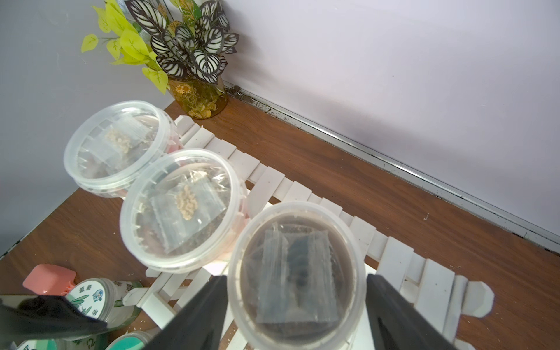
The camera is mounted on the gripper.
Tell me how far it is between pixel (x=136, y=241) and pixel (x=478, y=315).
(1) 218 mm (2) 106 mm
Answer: (1)
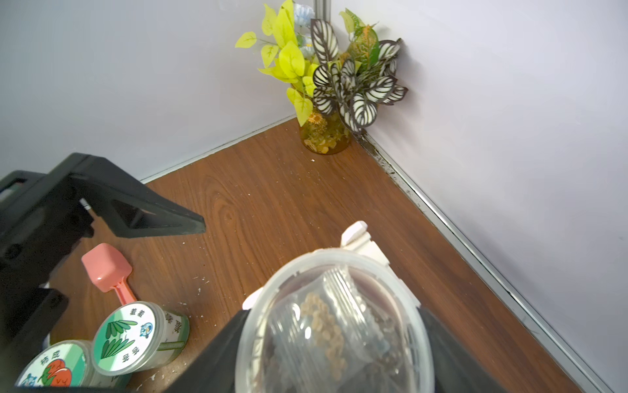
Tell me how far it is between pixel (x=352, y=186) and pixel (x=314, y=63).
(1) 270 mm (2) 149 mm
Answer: (1)
